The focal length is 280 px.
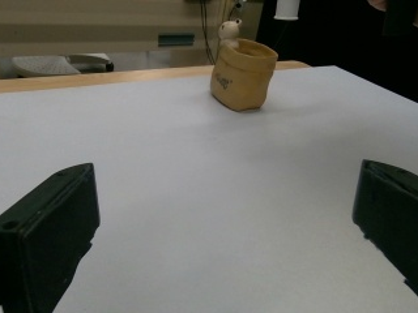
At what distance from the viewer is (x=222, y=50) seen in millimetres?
374

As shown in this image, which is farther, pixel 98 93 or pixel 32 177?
pixel 98 93

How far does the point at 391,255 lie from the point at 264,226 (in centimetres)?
15.4

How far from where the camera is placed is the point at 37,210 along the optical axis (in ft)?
0.21

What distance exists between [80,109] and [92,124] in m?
0.04

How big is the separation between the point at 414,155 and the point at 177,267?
1.100 ft

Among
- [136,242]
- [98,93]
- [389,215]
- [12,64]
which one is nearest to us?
[389,215]

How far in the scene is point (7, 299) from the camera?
0.191 feet

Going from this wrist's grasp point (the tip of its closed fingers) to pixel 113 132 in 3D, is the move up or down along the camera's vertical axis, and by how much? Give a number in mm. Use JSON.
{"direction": "up", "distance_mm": 34}

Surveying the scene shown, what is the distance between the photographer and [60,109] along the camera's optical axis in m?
0.33

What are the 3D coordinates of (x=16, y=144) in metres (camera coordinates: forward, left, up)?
(0.267, 0.188, 0.012)

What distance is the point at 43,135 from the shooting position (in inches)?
11.21

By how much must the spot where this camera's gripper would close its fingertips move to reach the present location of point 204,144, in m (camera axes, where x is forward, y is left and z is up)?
(0.201, 0.010, 0.021)

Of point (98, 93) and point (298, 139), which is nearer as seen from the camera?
point (298, 139)

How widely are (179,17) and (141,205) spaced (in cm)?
145.7

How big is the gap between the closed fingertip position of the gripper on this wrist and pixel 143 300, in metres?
0.11

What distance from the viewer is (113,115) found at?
337 millimetres

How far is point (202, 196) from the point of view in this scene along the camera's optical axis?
24.9 cm

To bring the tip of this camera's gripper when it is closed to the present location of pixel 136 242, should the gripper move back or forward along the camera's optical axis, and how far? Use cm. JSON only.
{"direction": "forward", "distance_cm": 8.6}

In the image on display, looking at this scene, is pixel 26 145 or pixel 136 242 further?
pixel 26 145

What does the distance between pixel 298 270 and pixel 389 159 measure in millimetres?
223

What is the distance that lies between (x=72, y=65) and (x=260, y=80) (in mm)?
1850

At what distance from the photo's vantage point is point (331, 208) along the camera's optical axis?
0.857 ft

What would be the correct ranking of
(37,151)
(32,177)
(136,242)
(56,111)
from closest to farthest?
1. (136,242)
2. (32,177)
3. (37,151)
4. (56,111)

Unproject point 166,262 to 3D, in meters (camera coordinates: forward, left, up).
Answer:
(0.191, 0.029, -0.072)

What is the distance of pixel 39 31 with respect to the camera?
3.886ft

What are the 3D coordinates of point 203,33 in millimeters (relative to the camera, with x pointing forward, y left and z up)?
(1582, 35, 690)
